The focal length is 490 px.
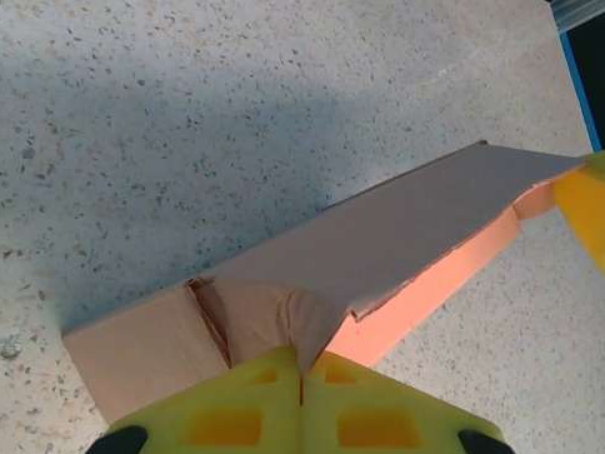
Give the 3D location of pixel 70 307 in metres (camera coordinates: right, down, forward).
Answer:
(-0.086, 0.030, 0.180)

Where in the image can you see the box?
[395,237]

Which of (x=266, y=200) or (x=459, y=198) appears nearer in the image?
(x=459, y=198)

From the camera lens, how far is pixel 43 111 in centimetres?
19.0

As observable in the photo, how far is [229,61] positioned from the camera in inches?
10.22

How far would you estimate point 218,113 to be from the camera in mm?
246

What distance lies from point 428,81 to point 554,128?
24.3 centimetres

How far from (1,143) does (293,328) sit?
14.5cm

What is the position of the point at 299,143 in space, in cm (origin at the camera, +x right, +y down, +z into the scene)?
(-0.2, -4.8, 27.9)

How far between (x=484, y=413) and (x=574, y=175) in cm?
20.8

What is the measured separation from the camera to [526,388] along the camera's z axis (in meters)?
0.371

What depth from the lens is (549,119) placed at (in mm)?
549

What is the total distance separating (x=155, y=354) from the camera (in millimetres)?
144

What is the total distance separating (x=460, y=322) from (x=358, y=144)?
140mm

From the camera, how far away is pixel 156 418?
0.219 ft

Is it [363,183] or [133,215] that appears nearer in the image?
[133,215]

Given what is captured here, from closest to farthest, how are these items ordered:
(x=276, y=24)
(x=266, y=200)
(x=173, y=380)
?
1. (x=173, y=380)
2. (x=266, y=200)
3. (x=276, y=24)

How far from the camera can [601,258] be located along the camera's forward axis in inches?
6.67
